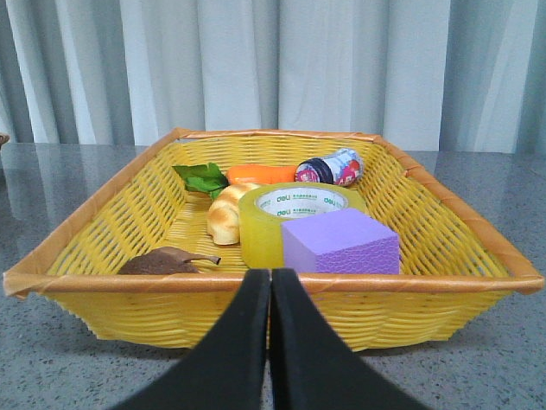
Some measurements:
Q1. Depth reading at point [283, 51]?
[1] 0.682 meters
[2] 0.204 meters
[3] 0.112 meters
[4] 0.373 meters
A1. 1

Q2. How far is point [283, 51] to point [66, 348]?
[1] 0.314 meters
[2] 0.547 meters
A2. 2

Q3. camera to point [447, 323] distance pls
[1] 0.154 meters
[2] 0.249 meters
A3. 2

Q4. Point [334, 231] is how far from the camera?
[1] 0.181 meters
[2] 0.285 meters
A4. 2

Q5. Range to point [66, 348]?
[1] 0.795 meters
[2] 0.282 meters
[3] 0.168 meters
[4] 0.474 meters
A5. 2

